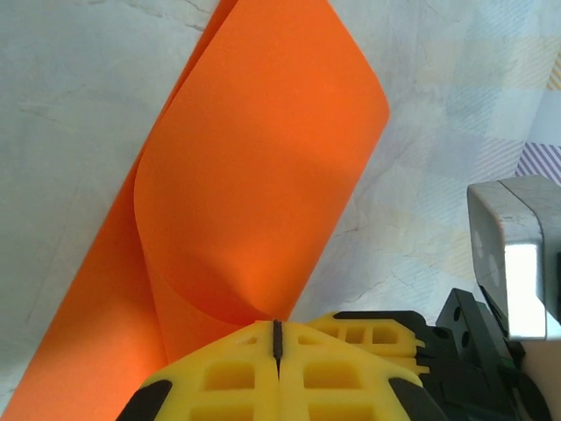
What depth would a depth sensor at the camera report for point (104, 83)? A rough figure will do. Looks like 7 cm.
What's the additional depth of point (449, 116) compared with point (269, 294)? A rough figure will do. Around 10 cm deeper.
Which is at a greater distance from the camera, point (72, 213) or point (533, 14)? Point (533, 14) is the more distant one.
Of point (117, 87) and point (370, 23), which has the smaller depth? Going with point (117, 87).
